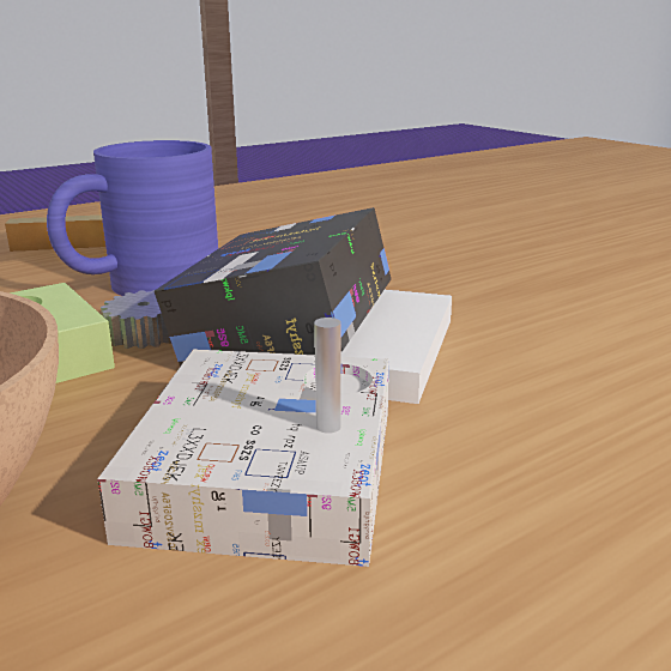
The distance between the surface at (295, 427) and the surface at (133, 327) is 0.159 metres.
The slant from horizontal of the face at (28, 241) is 90°.
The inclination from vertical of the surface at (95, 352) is 0°.
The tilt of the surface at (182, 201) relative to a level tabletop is 90°.
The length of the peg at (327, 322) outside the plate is 0.040 metres.
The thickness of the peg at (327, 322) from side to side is 0.009 metres.
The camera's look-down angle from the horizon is 23°.
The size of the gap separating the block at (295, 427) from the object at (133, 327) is 0.069 metres.
